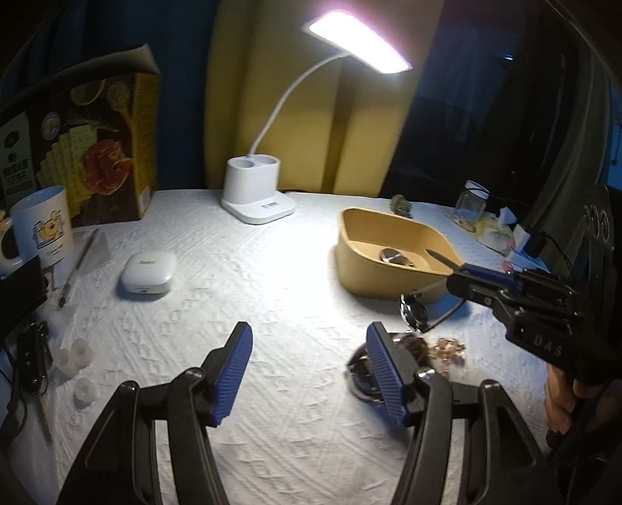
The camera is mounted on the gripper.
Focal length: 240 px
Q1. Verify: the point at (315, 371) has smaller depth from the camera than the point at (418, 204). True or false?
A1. true

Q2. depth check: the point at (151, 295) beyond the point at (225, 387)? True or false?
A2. true

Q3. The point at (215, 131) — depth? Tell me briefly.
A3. Estimated at 35.6 cm.

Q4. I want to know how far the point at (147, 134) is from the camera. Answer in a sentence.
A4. It's about 25.6 cm away.

